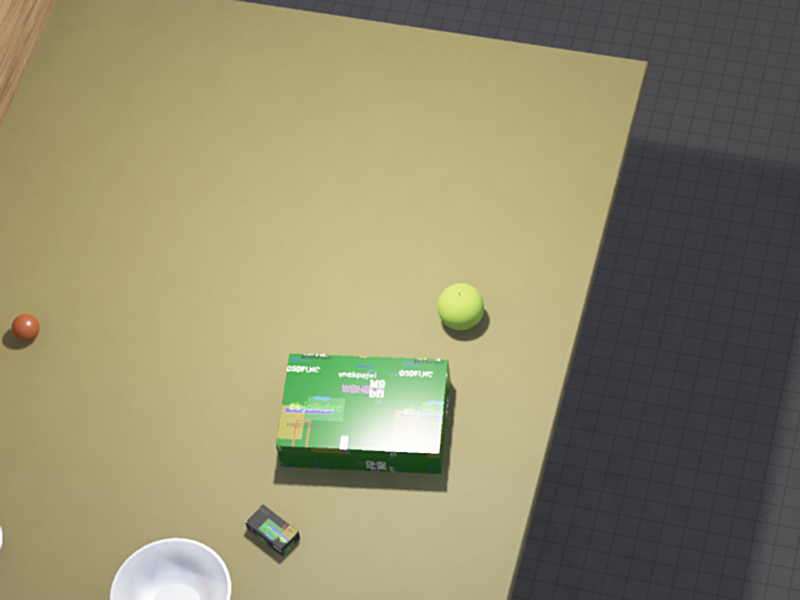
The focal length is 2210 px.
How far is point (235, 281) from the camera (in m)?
3.370
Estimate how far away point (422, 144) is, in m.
3.488
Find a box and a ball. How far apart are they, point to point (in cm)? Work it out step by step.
Box: pixel (364, 413), depth ≈ 314.8 cm
Ball: pixel (25, 327), depth ≈ 330.6 cm
Offset across the image ≈ 52.3 cm
Depth offset = 330.6 − 314.8 = 15.8 cm
Distance = √(offset across the image² + depth offset²) = √(52.3² + 15.8²) = 54.6 cm
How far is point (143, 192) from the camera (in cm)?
348.0
